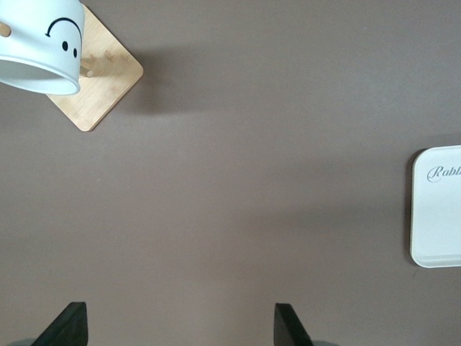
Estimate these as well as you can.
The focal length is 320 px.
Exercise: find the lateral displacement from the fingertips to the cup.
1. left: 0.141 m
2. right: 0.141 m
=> 1
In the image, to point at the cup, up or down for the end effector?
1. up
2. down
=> 1
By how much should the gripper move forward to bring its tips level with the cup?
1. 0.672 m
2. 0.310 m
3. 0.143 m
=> 3
